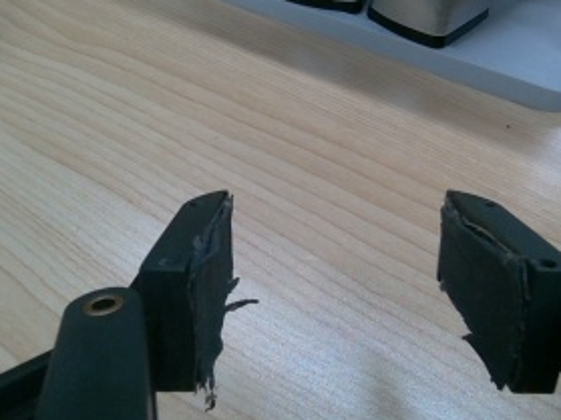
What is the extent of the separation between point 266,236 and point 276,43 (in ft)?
0.433

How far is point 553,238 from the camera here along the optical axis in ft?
0.543

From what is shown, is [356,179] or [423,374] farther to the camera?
[356,179]

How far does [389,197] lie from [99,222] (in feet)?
0.388

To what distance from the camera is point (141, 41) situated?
10.05 inches

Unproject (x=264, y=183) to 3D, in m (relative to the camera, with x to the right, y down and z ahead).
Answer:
(-0.007, -0.011, 0.188)

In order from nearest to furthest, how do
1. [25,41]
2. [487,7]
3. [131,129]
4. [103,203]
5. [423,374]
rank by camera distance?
[423,374] < [103,203] < [131,129] < [487,7] < [25,41]

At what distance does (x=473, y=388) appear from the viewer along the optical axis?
13.5cm

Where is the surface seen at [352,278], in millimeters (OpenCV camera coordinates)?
(27, 25, 160)

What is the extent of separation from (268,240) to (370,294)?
0.144 ft

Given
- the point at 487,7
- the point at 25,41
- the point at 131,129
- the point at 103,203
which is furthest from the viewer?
the point at 25,41

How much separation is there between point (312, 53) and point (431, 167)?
0.328 feet

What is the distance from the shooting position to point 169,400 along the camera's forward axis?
0.136 meters

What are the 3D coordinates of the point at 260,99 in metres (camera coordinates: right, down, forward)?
(-0.010, -0.056, 0.221)

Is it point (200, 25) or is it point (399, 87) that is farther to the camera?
point (200, 25)

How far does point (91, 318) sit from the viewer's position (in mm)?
66

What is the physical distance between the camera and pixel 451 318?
14.9 centimetres

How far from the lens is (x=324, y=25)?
0.248m

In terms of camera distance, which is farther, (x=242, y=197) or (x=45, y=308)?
(x=242, y=197)

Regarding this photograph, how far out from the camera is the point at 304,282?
15.9cm

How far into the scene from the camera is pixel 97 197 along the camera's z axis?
0.186 m

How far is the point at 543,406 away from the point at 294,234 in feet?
0.325

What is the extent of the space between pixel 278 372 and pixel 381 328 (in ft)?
0.122
